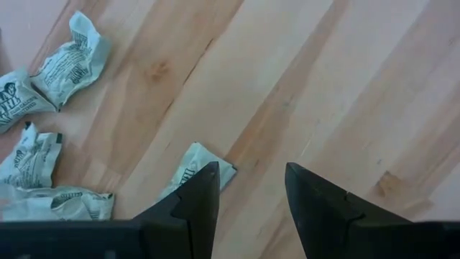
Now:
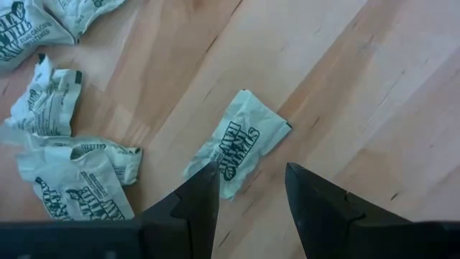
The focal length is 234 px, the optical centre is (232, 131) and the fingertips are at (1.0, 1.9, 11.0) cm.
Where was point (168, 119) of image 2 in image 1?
[135, 168]
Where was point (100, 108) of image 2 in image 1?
[77, 163]
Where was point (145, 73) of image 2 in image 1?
[115, 132]
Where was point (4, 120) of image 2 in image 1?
out of view
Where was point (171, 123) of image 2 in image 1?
[138, 171]
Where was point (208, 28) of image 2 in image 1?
[165, 95]
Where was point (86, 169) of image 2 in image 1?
[64, 216]
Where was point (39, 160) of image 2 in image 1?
[22, 210]
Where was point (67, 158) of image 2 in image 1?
[47, 207]
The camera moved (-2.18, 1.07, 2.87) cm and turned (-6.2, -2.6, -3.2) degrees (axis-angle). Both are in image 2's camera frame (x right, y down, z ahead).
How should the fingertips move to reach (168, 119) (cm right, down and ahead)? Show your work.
In image 1: (135, 168)
Lens distortion: small
Without the rotation = (135, 168) rotated by (6.2, 2.6, 3.2) degrees = (147, 137)
Disparity in x = 147 − 168 = -21 px
Pixels from centre = 147 − 232 = -85 px
Depth = (focal length × move right − pixels from centre × move ahead) / disparity = (234 × (-2.18) − (-85) × 2.87) / (-21) = (-510.12 − (-243.95)) / (-21) = -266.17 / (-21) = 12.7 cm
Right of the camera = (x − centre x) × depth / focal length = (168 − 232) × 12.7 / 234 = -3.5 cm
Down from the camera = (y − centre y) × depth / focal length = (119 − 131) × 12.7 / 234 = -0.7 cm
From the fingertips = (right, down, depth) − fingertips = (-3.5, -0.7, 12.7) − (1.0, 1.9, 11.0) = (-4.5, -2.6, 1.7) cm
Would closing now pinch that exact spot? no
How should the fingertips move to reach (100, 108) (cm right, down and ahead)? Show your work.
In image 1: (77, 163)
Lens distortion: small
Without the rotation = (77, 163) rotated by (6.2, 2.6, 3.2) degrees = (92, 129)
Disparity in y = 129 − 108 = 21 px
Pixels from centre = 129 − 131 = -2 px
Depth = (focal length × move down − pixels from centre × move ahead) / disparity = (234 × 1.07 − (-2) × 2.87) / 21 = (250.38 − (-5.74)) / 21 = 256.12 / 21 = 12.2 cm
Right of the camera = (x − centre x) × depth / focal length = (100 − 232) × 12.2 / 234 = -6.9 cm
Down from the camera = (y − centre y) × depth / focal length = (108 − 131) × 12.2 / 234 = -1.2 cm
From the fingertips = (right, down, depth) − fingertips = (-6.9, -1.2, 12.2) − (1.0, 1.9, 11.0) = (-7.9, -3.1, 1.2) cm
Would closing now pinch that exact spot? no
